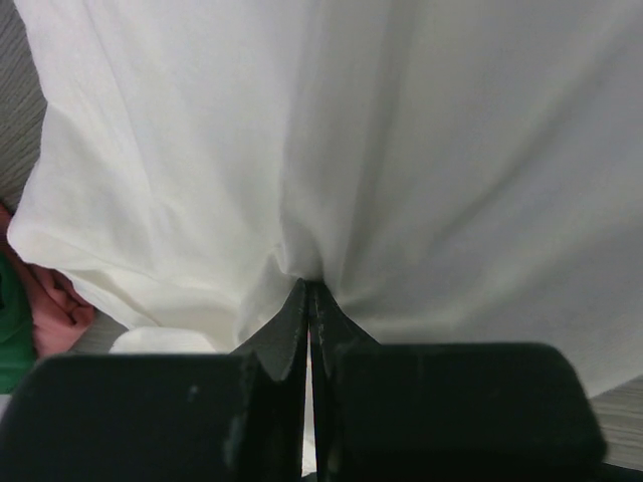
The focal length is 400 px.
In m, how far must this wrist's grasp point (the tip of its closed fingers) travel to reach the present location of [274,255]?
0.020

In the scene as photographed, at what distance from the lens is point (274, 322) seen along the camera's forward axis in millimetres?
103

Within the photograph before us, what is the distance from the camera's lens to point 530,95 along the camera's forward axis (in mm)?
84

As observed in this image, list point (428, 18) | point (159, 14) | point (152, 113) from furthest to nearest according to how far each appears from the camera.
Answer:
1. point (152, 113)
2. point (159, 14)
3. point (428, 18)

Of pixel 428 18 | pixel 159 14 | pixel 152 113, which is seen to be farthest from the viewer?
pixel 152 113

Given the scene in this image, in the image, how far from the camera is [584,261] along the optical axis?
95 mm

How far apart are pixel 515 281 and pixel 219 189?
104 millimetres

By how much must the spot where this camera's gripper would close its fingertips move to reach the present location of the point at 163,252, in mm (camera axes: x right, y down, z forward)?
(-66, -14, 22)

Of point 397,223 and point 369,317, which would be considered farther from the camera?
point 369,317

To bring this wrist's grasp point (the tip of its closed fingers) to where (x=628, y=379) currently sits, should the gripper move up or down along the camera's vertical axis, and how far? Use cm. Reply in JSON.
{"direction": "down", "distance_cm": 1.8}

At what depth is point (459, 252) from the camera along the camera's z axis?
0.112 m

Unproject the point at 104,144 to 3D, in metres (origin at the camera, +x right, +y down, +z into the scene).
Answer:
(-0.087, -0.040, 0.157)

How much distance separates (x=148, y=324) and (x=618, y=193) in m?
0.222

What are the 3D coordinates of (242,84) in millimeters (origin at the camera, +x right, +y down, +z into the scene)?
(-24, -48, 119)

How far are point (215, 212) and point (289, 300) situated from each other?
5.2 cm

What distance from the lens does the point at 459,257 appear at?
0.113 meters

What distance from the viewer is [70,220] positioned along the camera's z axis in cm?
16.6

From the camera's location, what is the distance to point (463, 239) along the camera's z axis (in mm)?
109

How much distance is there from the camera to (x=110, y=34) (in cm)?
12.6

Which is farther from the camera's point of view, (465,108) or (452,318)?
(452,318)

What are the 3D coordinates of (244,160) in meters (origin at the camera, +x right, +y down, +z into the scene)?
(-0.027, -0.028, 0.135)

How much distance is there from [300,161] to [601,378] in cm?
10.6

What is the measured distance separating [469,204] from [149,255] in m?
0.135

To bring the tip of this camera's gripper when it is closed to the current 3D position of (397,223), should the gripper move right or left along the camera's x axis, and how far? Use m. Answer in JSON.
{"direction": "right", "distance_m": 0.026}

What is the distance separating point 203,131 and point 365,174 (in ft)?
0.199

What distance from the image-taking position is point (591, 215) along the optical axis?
0.089 meters

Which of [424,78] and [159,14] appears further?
[159,14]
